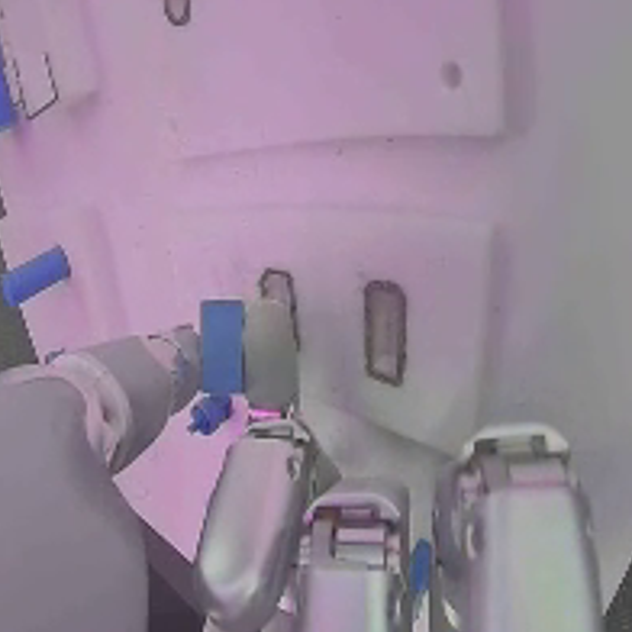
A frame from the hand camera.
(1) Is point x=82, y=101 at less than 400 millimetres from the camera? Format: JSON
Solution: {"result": true}
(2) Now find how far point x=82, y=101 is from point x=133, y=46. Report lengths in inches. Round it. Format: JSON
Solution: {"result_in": 2}
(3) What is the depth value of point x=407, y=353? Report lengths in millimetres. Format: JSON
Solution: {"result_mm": 118}
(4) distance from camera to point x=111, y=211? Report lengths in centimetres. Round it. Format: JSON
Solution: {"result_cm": 19}
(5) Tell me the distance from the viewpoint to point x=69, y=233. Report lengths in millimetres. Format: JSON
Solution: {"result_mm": 204}
